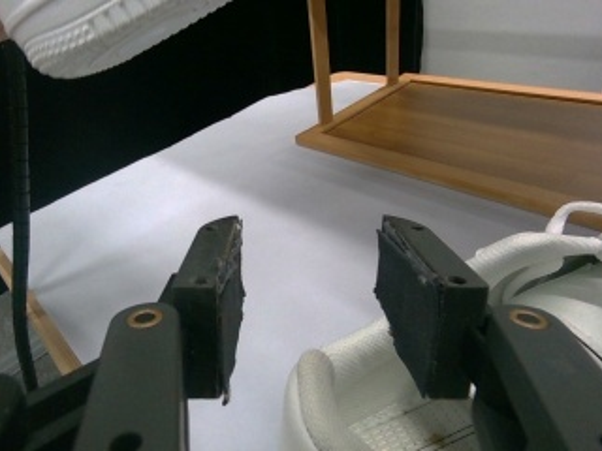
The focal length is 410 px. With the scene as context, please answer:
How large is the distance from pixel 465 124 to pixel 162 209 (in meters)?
0.326

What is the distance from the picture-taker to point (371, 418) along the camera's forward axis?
0.180 meters

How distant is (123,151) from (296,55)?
0.724 m

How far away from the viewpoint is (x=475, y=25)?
1.781 m

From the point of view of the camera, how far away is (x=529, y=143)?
0.395 meters

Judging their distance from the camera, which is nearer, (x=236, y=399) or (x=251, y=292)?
(x=236, y=399)

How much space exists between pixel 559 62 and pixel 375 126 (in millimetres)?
1594

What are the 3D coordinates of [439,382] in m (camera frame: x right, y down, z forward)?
(0.026, 0.030, 0.080)

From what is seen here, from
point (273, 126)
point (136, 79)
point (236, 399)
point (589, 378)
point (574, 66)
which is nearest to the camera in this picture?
point (589, 378)

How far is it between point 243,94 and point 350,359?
139.6 centimetres

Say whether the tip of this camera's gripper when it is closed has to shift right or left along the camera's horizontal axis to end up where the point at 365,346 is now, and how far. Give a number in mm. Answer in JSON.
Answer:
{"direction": "right", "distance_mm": 22}

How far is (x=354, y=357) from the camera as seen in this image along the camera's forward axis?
149 millimetres

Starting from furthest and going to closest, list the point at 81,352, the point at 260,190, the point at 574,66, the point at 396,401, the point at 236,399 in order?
the point at 574,66
the point at 260,190
the point at 81,352
the point at 236,399
the point at 396,401

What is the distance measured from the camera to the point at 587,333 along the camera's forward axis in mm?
158

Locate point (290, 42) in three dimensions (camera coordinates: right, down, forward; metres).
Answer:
(-0.040, -0.666, 1.481)

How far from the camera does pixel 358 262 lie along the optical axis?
0.995 ft

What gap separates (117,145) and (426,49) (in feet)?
4.919

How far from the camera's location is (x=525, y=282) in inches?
7.19

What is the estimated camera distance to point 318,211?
360 millimetres

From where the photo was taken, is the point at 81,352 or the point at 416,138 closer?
the point at 81,352

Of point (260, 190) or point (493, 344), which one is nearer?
point (493, 344)

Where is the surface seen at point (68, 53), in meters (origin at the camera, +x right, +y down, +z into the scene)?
(-0.074, -0.055, 0.124)

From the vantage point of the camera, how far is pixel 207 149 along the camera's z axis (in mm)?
493

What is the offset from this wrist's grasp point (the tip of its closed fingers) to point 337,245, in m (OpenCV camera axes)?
(0.026, 0.009, 0.207)

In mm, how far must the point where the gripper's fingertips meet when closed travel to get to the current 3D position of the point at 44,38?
105

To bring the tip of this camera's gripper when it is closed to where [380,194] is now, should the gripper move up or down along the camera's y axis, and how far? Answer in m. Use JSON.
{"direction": "up", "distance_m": 0.034}

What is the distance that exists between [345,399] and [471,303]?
10.3 cm
